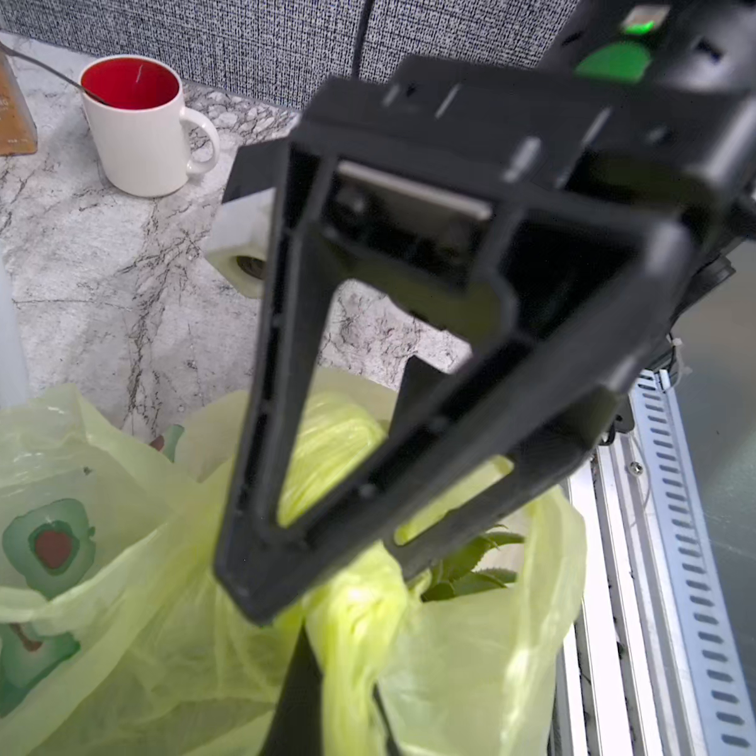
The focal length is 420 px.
Q1. Which horizontal and vertical shift centers the end effector on the twisted handle strip at (350, 615)? I need it in cm. Answer in a sentence.
A1. Go 1 cm right and 2 cm up.

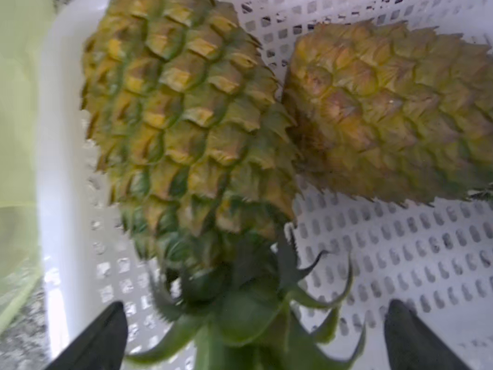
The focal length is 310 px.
Q2. Which horizontal and vertical shift centers the end effector on the white basket at (53, 143)? I need it in cm. Answer in a sentence.
A2. Go 10 cm left and 2 cm up.

